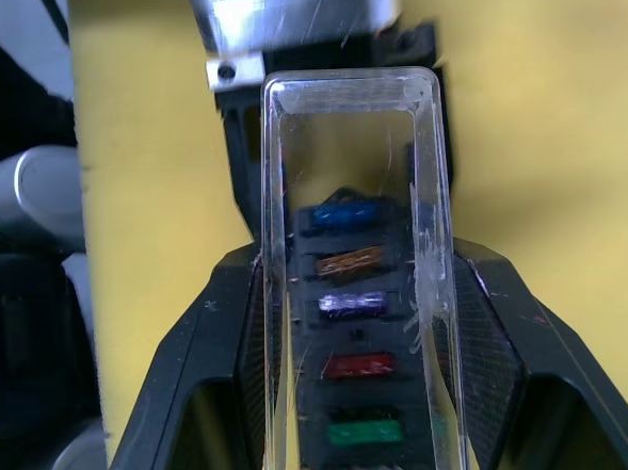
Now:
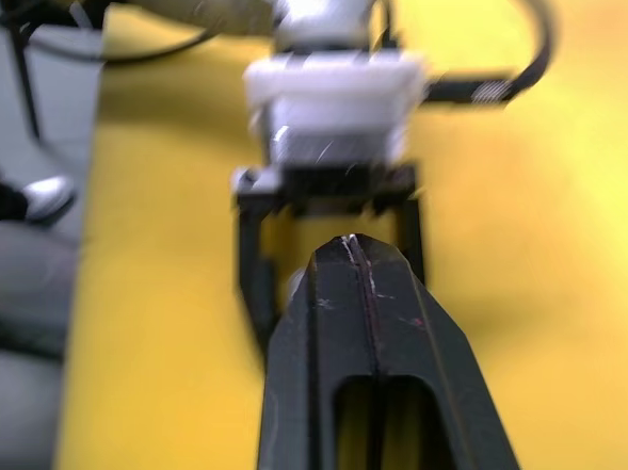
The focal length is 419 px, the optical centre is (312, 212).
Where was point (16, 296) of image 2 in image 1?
[66, 217]
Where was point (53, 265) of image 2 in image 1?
hidden
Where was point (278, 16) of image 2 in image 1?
out of view
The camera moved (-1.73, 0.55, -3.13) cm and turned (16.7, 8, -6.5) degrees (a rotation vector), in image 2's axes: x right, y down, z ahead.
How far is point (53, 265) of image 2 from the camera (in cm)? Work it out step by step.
Same point in image 1: hidden, so can't triangulate
Depth ≈ 37.3 cm
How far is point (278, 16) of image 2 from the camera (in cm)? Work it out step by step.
Same point in image 1: out of view, so can't triangulate
Depth ≈ 17.8 cm
